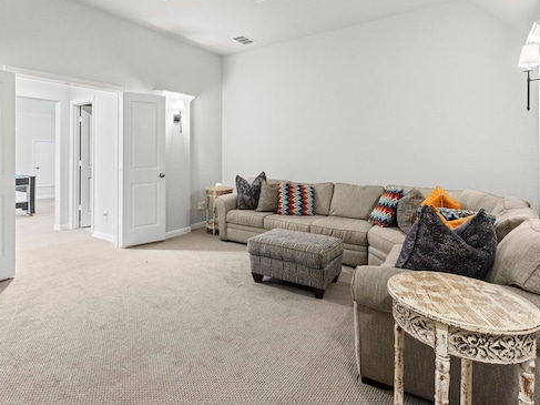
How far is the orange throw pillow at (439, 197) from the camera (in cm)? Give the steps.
Edges: (421, 204), (460, 204)
Physical size: about 36.9 cm
Size in the image = 460 - 421 = 39 px
Focal length: about 340 px
Distance from the camera = focal length * physical size / size in the image = 340 * 36.9 / 39 = 321.7 cm
